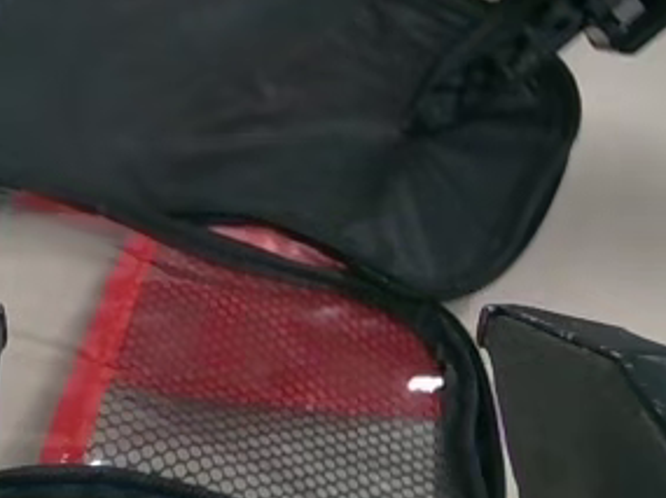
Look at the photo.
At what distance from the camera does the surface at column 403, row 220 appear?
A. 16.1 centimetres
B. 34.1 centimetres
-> B
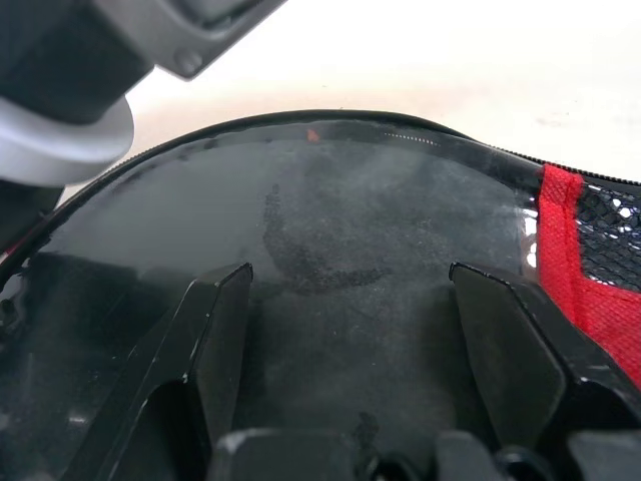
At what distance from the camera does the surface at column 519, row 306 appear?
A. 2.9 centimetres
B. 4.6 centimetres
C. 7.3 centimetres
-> C
